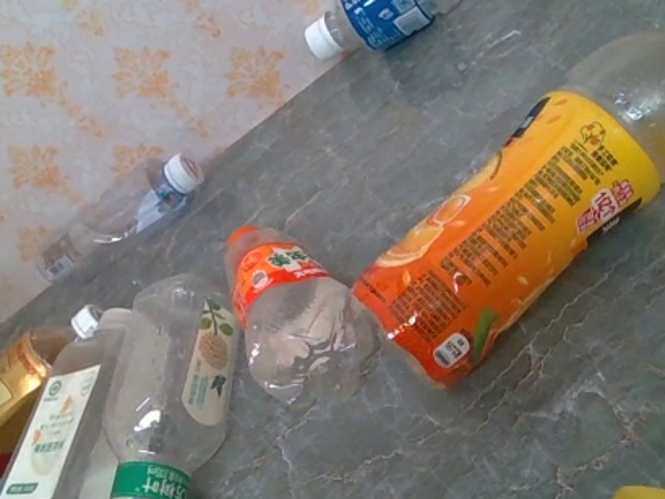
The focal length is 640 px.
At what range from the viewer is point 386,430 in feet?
0.990

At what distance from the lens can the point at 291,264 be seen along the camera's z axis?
13.34 inches

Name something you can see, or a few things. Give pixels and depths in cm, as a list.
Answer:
- orange-labelled bottle (523, 219): 25.9 cm

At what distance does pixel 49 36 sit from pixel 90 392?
0.298m

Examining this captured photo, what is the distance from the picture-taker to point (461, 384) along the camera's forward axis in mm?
293

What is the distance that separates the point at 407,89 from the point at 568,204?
225 mm

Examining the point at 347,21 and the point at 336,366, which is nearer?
the point at 336,366

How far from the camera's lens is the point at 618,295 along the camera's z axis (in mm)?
274

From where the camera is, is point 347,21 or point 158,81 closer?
point 347,21

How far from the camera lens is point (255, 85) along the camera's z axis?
55.3cm

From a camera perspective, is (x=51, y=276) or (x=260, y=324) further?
(x=51, y=276)

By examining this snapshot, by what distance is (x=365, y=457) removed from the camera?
300 mm

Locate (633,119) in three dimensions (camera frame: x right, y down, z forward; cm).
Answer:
(11.6, -5.0, 25.5)

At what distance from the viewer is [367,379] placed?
326mm

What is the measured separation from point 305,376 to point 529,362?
10.1cm

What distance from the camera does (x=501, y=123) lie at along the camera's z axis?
38.0 centimetres

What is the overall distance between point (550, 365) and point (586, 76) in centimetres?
12.0

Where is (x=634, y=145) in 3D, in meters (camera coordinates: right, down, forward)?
(0.117, -0.040, 0.255)
